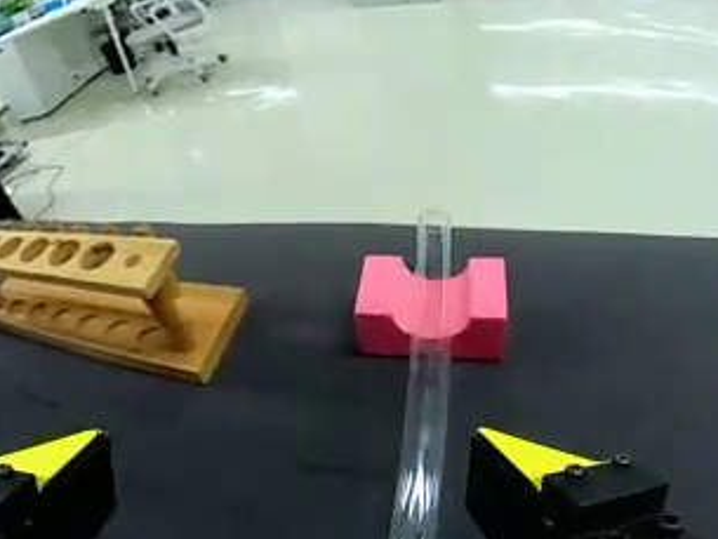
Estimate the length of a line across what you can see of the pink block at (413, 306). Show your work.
Real size ≈ 7.7 cm
Opposite edges: (356, 305), (507, 308)
Size in pixels = √((507 − 356)² + (308 − 305)²) = 151 px
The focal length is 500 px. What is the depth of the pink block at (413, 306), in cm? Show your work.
Depth = focal length × real size / size in pixels = 500 × 7.7 / 151 = 25.5 cm
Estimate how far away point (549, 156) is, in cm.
170.2
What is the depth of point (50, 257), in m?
0.270
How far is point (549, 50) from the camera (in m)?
2.359
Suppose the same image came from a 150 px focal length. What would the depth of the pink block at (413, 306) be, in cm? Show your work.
Depth = focal length × real size / size in pixels = 150 × 7.7 / 151 = 7.6 cm
